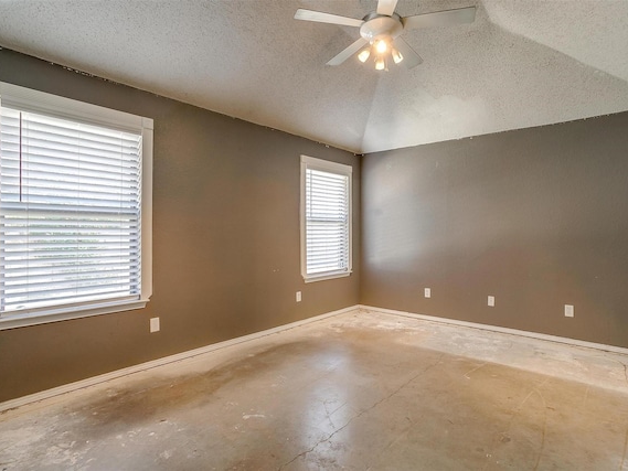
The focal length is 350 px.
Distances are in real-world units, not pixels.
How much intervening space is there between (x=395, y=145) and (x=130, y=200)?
3.33m

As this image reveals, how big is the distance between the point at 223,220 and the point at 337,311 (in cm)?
220

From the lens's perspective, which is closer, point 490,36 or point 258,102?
point 490,36

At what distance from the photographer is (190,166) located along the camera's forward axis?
330 centimetres

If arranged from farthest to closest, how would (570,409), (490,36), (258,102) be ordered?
1. (258,102)
2. (490,36)
3. (570,409)

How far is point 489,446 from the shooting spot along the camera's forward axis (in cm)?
184

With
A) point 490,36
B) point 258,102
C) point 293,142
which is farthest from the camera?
point 293,142

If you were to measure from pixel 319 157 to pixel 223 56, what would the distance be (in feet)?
6.45

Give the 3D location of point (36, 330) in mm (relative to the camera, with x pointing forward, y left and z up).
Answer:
(2500, 1927, -662)

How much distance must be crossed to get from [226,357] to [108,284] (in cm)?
119

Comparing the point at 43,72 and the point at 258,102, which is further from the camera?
the point at 258,102

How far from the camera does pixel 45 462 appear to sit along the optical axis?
1.83m

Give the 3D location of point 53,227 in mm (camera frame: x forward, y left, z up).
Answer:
(2554, 1854, 55)

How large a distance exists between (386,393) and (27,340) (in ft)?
8.31

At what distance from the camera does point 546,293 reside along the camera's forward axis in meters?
3.64

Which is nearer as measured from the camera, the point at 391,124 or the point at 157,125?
the point at 157,125

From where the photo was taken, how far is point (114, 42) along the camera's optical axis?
250 cm

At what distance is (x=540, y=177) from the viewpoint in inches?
145

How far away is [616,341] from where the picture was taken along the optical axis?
324 cm

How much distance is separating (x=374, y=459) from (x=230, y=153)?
9.72 feet

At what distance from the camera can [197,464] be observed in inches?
69.7

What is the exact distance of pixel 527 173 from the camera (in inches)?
148

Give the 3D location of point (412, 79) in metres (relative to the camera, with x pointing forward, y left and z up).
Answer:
(3.49, -1.01, 1.59)
